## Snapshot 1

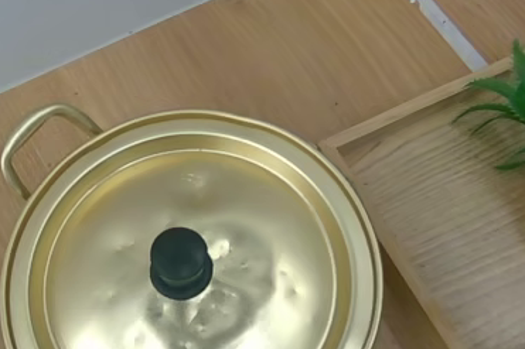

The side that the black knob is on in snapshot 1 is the left.
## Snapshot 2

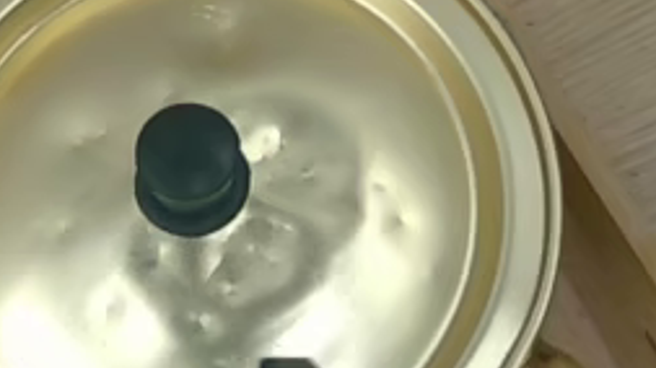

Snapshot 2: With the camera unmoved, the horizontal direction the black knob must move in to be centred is right.
